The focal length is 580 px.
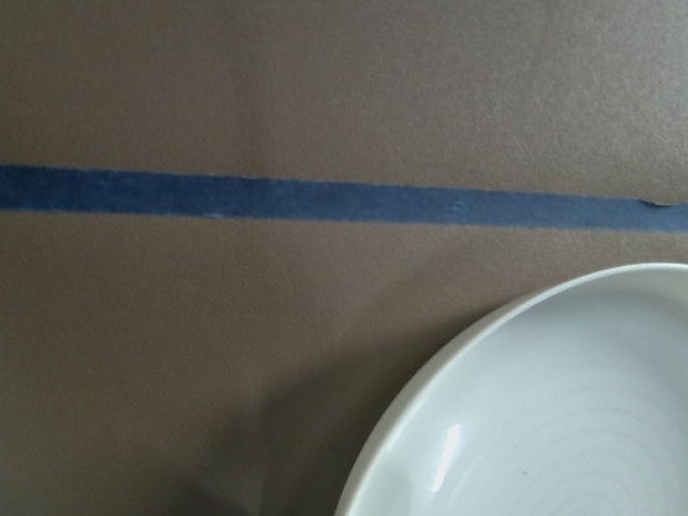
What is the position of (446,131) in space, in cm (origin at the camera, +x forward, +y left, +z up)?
(15.7, -2.7, 3.3)

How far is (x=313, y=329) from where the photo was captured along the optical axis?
15.0cm

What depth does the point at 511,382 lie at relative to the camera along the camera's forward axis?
164mm

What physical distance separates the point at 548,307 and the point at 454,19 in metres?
0.08

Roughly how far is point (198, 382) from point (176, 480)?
0.03m

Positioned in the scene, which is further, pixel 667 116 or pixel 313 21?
pixel 667 116

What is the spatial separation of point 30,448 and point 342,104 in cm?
11.0

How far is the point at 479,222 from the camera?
16.3 centimetres

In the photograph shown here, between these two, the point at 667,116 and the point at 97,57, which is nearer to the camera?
the point at 97,57

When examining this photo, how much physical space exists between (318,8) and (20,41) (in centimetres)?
6.7

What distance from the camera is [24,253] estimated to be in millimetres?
127

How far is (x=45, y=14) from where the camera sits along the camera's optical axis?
12.4 centimetres

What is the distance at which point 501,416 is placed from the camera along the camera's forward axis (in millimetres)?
165

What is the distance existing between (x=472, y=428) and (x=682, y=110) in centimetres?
11.6

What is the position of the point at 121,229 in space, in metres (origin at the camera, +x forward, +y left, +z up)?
(0.133, 0.051, 0.007)

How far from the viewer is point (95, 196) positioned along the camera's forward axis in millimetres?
130

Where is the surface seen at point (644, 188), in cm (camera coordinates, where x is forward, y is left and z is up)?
(18.0, -9.1, 2.1)

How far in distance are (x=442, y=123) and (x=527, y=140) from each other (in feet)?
0.09

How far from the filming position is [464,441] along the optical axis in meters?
0.16

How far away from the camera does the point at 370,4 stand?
0.15m

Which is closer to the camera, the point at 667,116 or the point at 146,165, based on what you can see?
the point at 146,165
